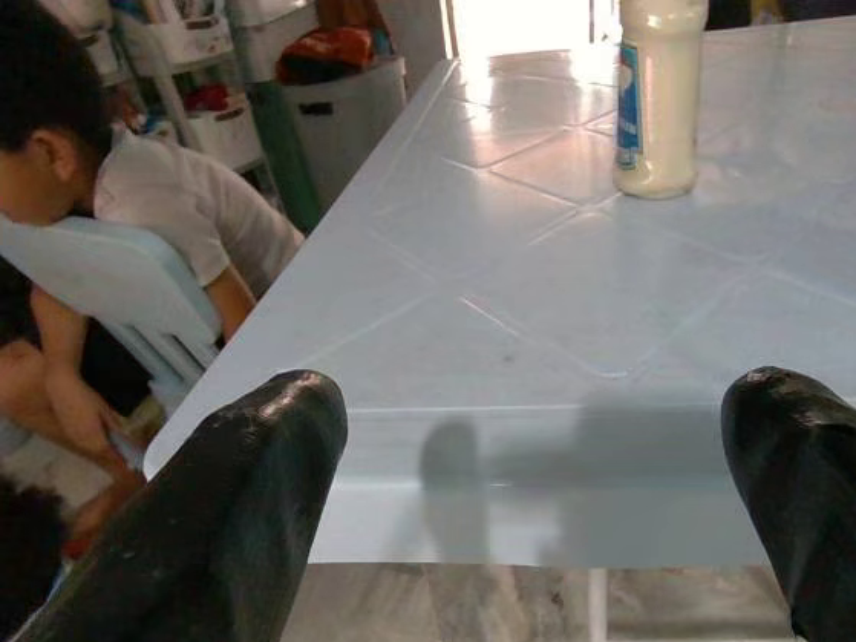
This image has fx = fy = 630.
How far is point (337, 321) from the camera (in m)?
0.280
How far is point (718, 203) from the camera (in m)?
0.346
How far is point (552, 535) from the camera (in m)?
0.197
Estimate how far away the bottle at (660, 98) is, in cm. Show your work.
Actual size ≈ 4.4 cm
Endpoints: (615, 97), (699, 100)
Size in the image = sqrt((699 - 615)^2 + (100 - 97)^2) = 84 px
Distance from the camera = focal length * actual size / size in the image = 630 * 4.4 / 84 = 33.0 cm
